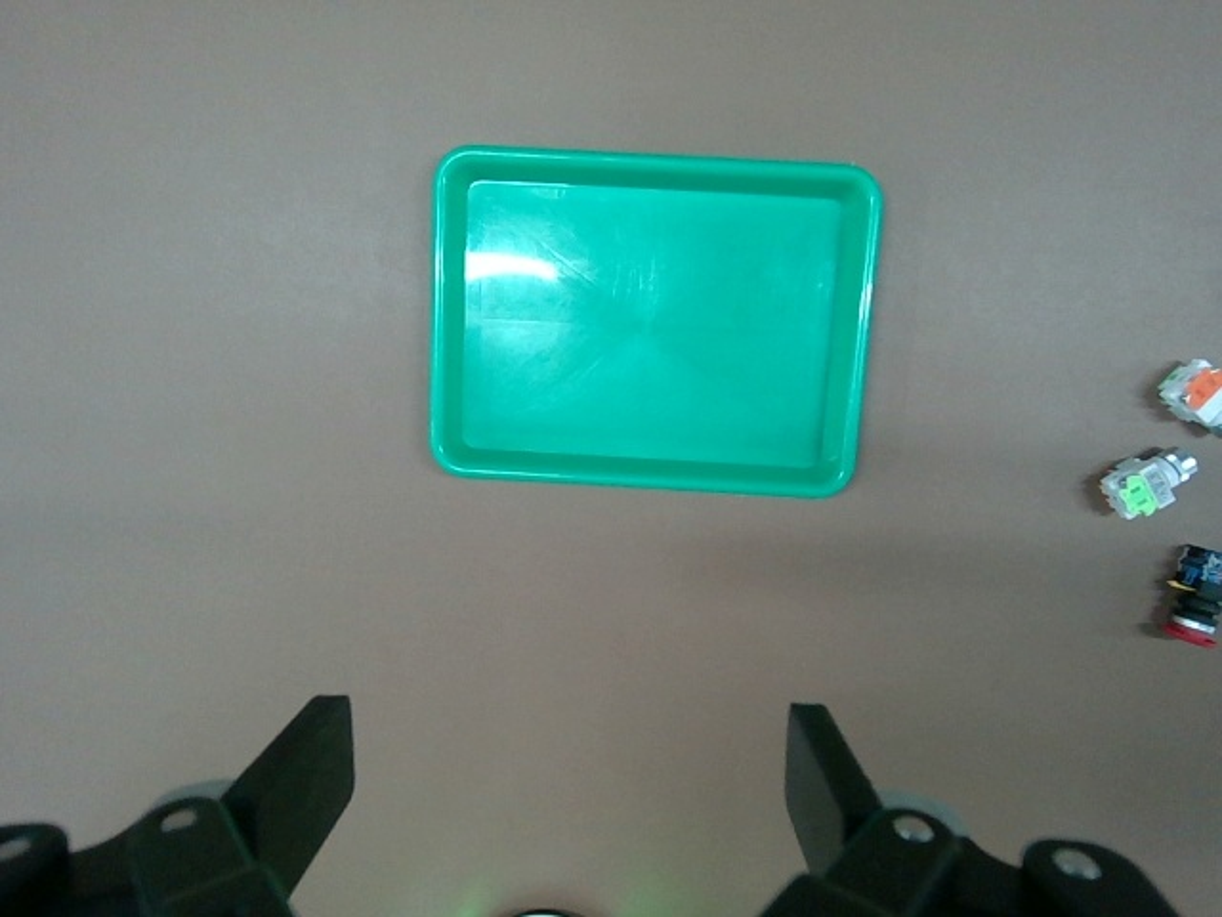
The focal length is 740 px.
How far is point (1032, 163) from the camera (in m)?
0.565
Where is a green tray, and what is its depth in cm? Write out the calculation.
Pixel: (652, 323)
Endpoints: (437, 311), (868, 332)
Size in the image = √((868 - 437)² + (332 - 311)²) = 432 px
Actual size ≈ 33.4 cm
Distance = focal length × actual size / size in the image = 740 × 33.4 / 432 = 57.2 cm
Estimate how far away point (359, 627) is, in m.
0.642
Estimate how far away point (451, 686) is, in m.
0.649
